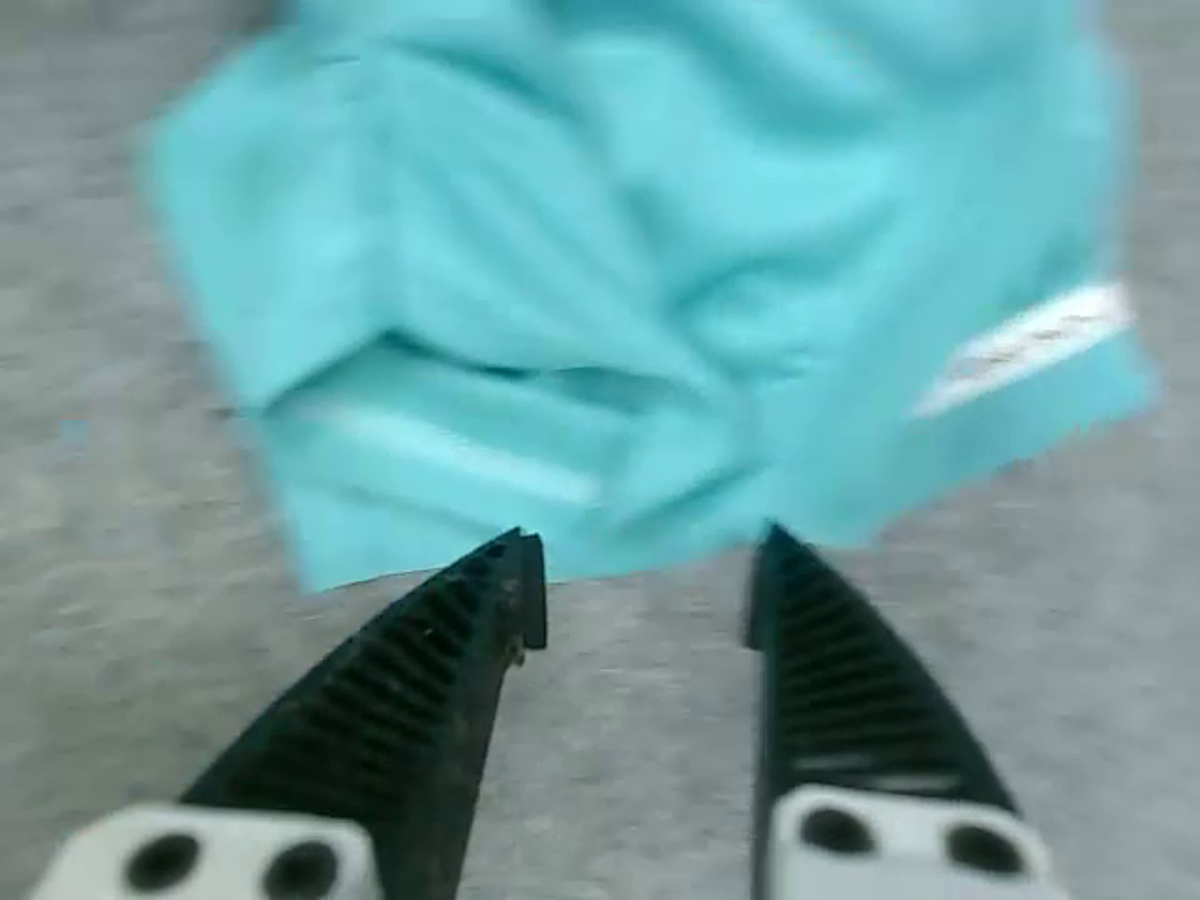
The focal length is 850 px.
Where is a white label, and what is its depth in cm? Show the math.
Pixel: (1030, 338)
Opposite edges: (931, 384), (1128, 297)
Span in pixels = √((1128 - 931)² + (384 - 297)²) = 215 px
Physical span ≈ 5.4 cm
Depth = focal length × physical span / span in pixels = 850 × 5.4 / 215 = 21.3 cm
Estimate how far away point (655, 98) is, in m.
0.173
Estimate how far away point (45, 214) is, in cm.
16.2
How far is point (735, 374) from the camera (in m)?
0.199
